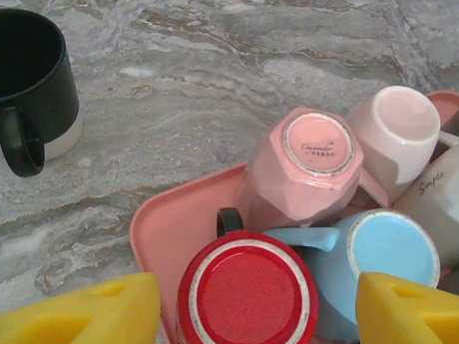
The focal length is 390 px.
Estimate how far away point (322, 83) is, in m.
0.433
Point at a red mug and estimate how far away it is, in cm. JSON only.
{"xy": [245, 296], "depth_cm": 22.4}
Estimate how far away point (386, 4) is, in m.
0.520
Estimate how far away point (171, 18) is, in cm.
45.7
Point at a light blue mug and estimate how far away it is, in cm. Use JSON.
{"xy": [374, 240], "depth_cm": 23.2}
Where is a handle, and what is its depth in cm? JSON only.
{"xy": [20, 139], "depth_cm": 26.1}
